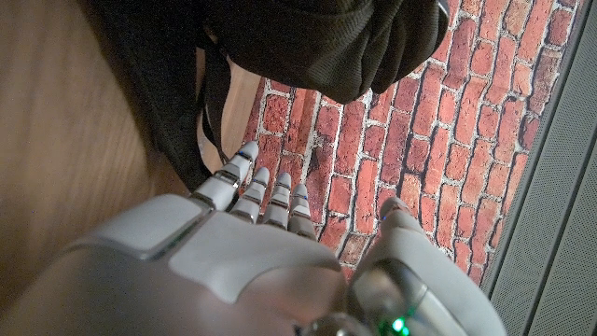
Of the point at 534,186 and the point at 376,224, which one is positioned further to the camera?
the point at 534,186

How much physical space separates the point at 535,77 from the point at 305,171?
2.382 ft

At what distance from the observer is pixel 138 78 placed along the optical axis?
11.6cm

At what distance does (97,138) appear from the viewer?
0.377ft

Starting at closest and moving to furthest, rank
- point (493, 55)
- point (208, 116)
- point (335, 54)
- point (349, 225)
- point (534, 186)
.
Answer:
point (335, 54) → point (208, 116) → point (349, 225) → point (493, 55) → point (534, 186)

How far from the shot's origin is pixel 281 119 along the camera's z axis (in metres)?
0.518

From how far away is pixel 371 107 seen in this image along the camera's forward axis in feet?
1.830

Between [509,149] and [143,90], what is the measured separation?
2.818 feet

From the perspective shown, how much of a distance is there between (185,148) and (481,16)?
0.825m

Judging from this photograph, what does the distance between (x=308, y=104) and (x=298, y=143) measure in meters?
0.095

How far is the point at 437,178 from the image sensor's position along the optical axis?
1.945ft

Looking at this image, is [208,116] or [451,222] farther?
[451,222]

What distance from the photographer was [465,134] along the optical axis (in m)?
0.598

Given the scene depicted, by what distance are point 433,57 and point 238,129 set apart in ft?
1.824

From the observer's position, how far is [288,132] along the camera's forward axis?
0.521 metres

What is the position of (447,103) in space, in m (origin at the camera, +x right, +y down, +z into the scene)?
(0.410, -0.188, 0.586)

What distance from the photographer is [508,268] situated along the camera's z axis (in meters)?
1.156

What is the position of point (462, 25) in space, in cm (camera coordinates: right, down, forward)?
(44.6, -38.5, 57.7)

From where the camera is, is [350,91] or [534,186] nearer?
[350,91]

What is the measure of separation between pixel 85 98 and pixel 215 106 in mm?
94

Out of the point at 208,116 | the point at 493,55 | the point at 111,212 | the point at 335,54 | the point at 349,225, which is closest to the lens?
the point at 335,54

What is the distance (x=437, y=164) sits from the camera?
591 millimetres

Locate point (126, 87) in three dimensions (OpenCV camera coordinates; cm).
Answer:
(-10.5, -4.8, 12.4)
